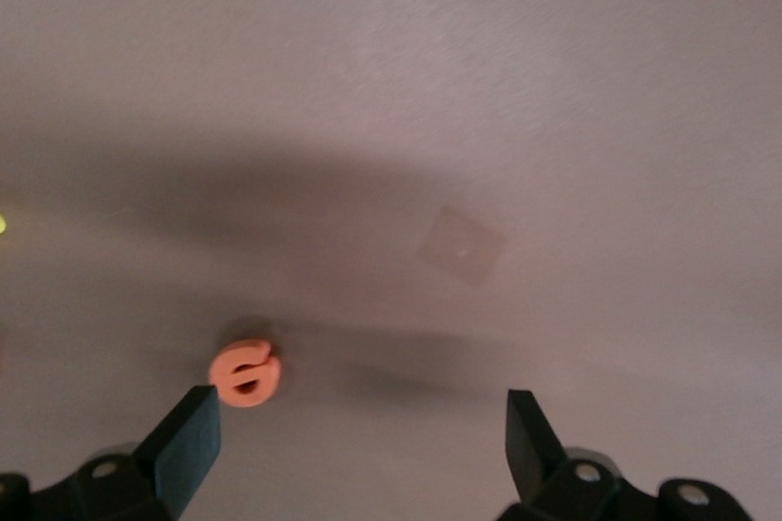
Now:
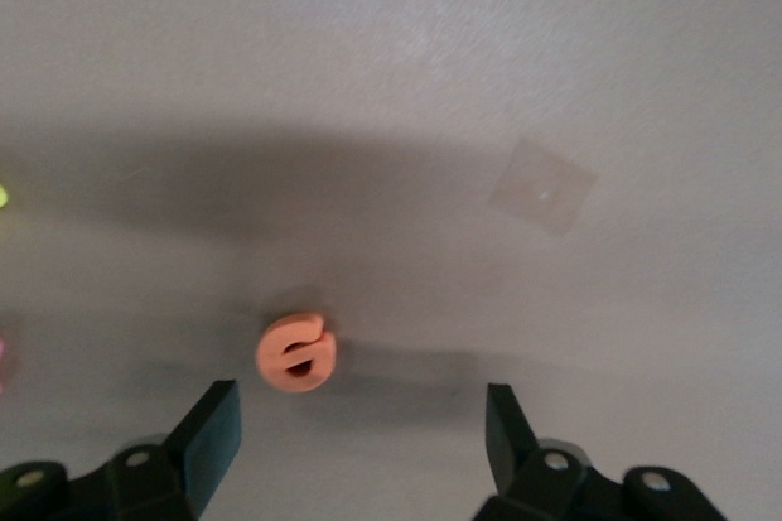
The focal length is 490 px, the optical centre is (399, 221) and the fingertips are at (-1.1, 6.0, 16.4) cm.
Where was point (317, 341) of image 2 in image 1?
[262, 364]
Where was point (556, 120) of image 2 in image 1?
[474, 192]
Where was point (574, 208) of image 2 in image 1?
[488, 264]
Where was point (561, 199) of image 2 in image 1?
[477, 257]
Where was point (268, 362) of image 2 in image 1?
[219, 379]
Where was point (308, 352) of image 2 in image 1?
[254, 373]
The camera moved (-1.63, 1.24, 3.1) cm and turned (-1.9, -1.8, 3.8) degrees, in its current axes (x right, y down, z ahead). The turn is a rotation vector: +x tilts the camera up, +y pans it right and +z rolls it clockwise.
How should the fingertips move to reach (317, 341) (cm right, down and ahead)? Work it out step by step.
Match in image 1: (262, 364)
Lens distortion: small
With the camera's turn undone = (262, 364) rotated by (1.9, 1.8, -3.8) degrees = (289, 354)
Parallax in x = 289 - 317 = -28 px
Pixels from centre = 289 - 399 = -110 px
Depth = (focal length * move right - pixels from centre * move ahead) / parallax = (490 * (-1.63) - (-110) * 3.1) / (-28) = (-798.7 - (-341)) / (-28) = -457.7 / (-28) = 16.3 cm
Right of the camera = (x - centre x) * depth / focal length = (317 - 399) * 16.3 / 490 = -2.7 cm
Down from the camera = (y - centre y) * depth / focal length = (341 - 221) * 16.3 / 490 = 4.0 cm
Offset = (right, down, depth) - fingertips = (-2.7, 4.0, 16.3) - (-1.1, 6.0, 16.4) = (-1.6, -2.0, -0.1) cm
If I closed now, would that point be between the fingertips? no
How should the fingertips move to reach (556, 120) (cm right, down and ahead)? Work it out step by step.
Match in image 1: (474, 192)
Lens distortion: small
With the camera's turn undone = (474, 192) rotated by (1.9, 1.8, -3.8) degrees = (487, 170)
Parallax in x = 487 - 556 = -69 px
Pixels from centre = 487 - 399 = 88 px
Depth = (focal length * move right - pixels from centre * move ahead) / parallax = (490 * (-1.63) - 88 * 3.1) / (-69) = (-798.7 - 272.8) / (-69) = -1071.5 / (-69) = 15.5 cm
Right of the camera = (x - centre x) * depth / focal length = (556 - 399) * 15.5 / 490 = 5.0 cm
Down from the camera = (y - centre y) * depth / focal length = (120 - 221) * 15.5 / 490 = -3.2 cm
Offset = (right, down, depth) - fingertips = (5.0, -3.2, 15.5) - (-1.1, 6.0, 16.4) = (6.1, -9.2, -0.9) cm
If I closed now, would that point be between the fingertips? no
